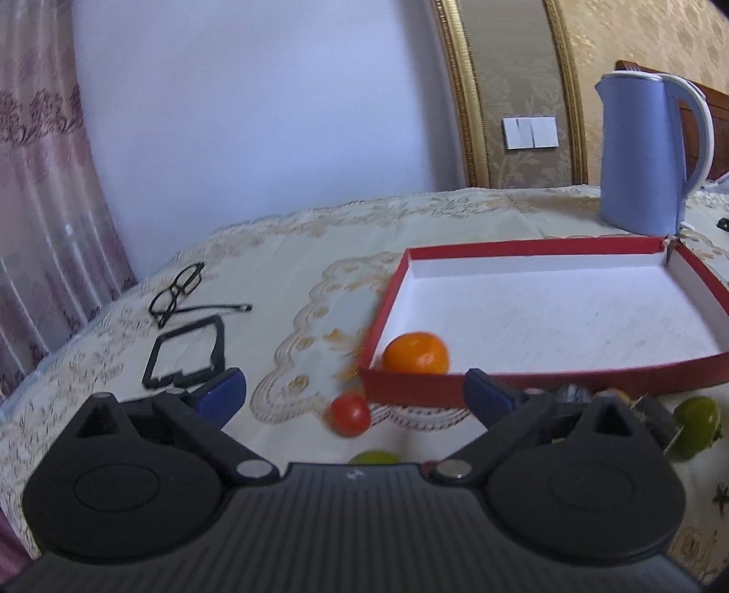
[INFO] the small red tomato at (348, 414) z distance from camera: 19.8 centimetres.
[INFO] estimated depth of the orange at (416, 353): 21.3 centimetres.
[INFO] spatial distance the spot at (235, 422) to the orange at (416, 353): 14.3 centimetres.
